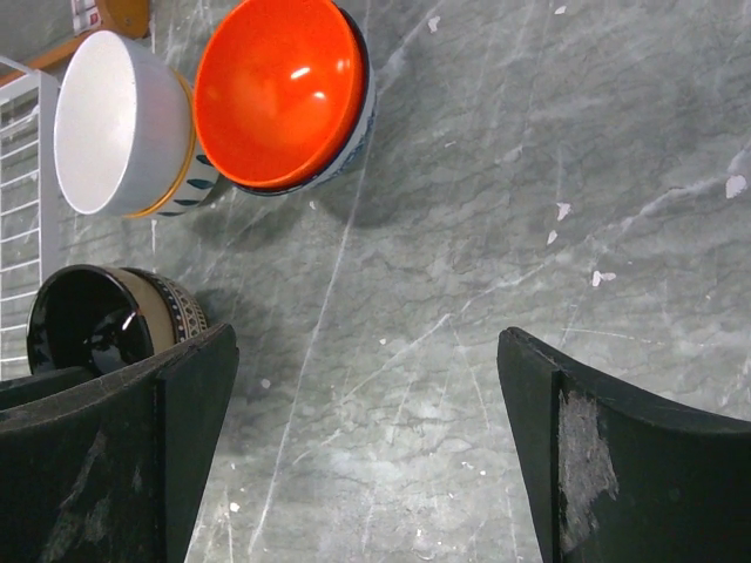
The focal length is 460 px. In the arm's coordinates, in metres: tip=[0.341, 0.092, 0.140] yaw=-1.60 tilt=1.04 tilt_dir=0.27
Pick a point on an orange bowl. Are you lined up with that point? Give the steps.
Orange bowl: pixel (279, 79)
Where the gripper would land if it went straight down: (480, 325)
Offset right in the picture ≈ -0.109 m
Offset up in the picture ≈ 0.152 m
Picture right, in the arm's axes = (cos(yaw), sin(yaw)) = (cos(-1.60), sin(-1.60)) = (-0.029, -1.000)
Picture up, in the arm's axes = (-sin(yaw), cos(yaw)) = (1.000, -0.029)
Move = offset right × picture right + offset up × picture up = -0.109 × (-0.029, -1.000) + 0.152 × (1.000, -0.029) = (0.155, 0.105) m
Target = tip + move = (0.341, 0.092) + (0.155, 0.105) = (0.496, 0.197) m
Distance to move = √(0.155² + 0.105²) = 0.187 m
Lined up (within 0.02 m)? 0.187 ≥ 0.02, so no
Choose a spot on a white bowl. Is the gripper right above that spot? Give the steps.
White bowl: pixel (123, 120)
Where the gripper would land if it went straight down: (480, 325)
Offset right in the picture ≈ -0.195 m
Offset up in the picture ≈ 0.124 m
Picture right, in the arm's axes = (cos(yaw), sin(yaw)) = (cos(-1.60), sin(-1.60)) = (-0.029, -1.000)
Picture up, in the arm's axes = (-sin(yaw), cos(yaw)) = (1.000, -0.029)
Move = offset right × picture right + offset up × picture up = -0.195 × (-0.029, -1.000) + 0.124 × (1.000, -0.029) = (0.130, 0.191) m
Target = tip + move = (0.341, 0.092) + (0.130, 0.191) = (0.471, 0.283) m
Distance to move = √(0.130² + 0.191²) = 0.231 m
Lined up (within 0.02 m)? 0.231 ≥ 0.02, so no
